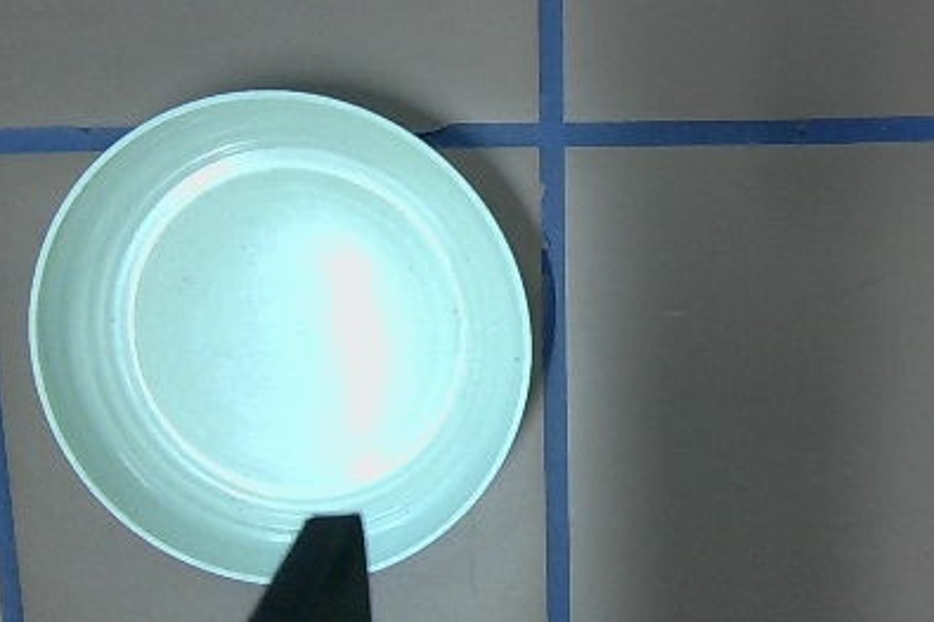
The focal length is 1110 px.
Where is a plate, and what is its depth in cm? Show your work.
Location: (280, 315)
Opposite edges: (32, 359), (525, 307)
Size in the image = sqrt((525 - 32)^2 + (359 - 307)^2) = 496 px
Physical size: about 19.5 cm
Distance = focal length * physical size / size in the image = 1110 * 19.5 / 496 = 43.6 cm
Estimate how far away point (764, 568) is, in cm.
47.0
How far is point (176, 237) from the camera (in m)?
0.44
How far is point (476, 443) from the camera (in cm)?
44.5
